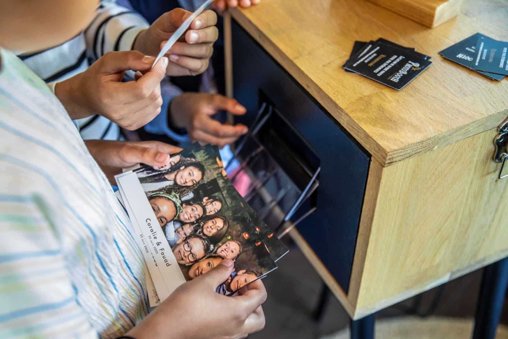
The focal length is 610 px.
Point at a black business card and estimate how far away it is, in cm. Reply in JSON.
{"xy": [388, 64], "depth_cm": 70.6}
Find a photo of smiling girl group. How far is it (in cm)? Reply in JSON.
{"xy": [205, 217], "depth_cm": 70.3}
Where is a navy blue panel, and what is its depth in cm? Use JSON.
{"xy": [324, 142], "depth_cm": 72.4}
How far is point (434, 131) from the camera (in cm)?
62.4
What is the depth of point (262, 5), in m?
0.847
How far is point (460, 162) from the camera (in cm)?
66.3
